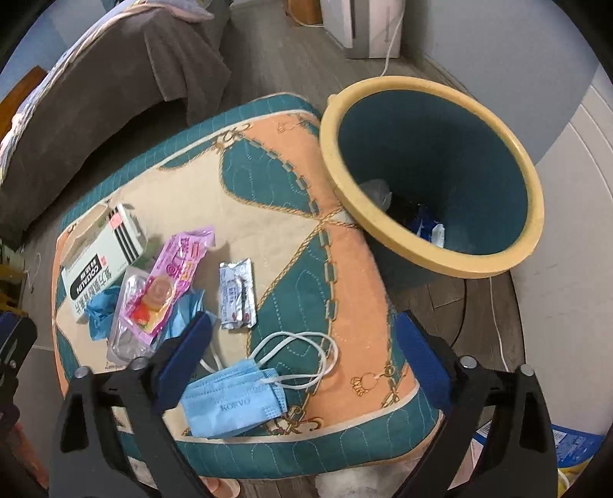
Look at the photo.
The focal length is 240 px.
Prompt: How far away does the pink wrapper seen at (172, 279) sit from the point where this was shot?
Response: 18.3 cm

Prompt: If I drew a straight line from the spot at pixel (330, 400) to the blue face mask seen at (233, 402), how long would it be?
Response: 7.1 cm

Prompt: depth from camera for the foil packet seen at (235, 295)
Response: 18.4 cm

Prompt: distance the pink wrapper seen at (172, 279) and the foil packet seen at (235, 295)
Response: 6.1 cm

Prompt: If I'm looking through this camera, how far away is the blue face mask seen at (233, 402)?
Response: 14.1 cm

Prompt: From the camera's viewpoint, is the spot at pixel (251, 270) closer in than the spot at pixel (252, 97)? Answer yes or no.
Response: yes

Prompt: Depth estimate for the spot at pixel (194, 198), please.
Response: 23.6 cm

